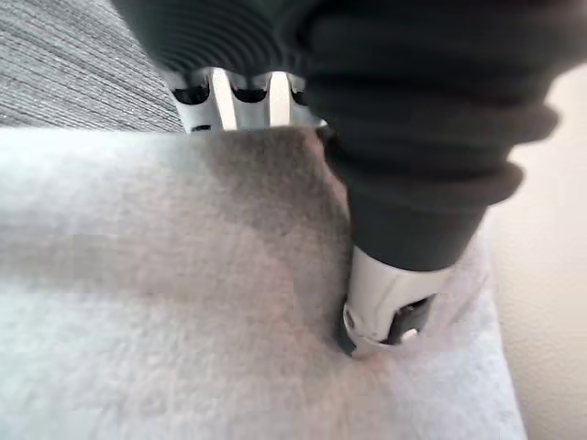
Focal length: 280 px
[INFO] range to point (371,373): 11.1 cm.
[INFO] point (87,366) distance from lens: 9.3 cm.
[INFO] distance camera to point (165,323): 10.2 cm.
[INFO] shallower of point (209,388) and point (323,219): Point (209,388).
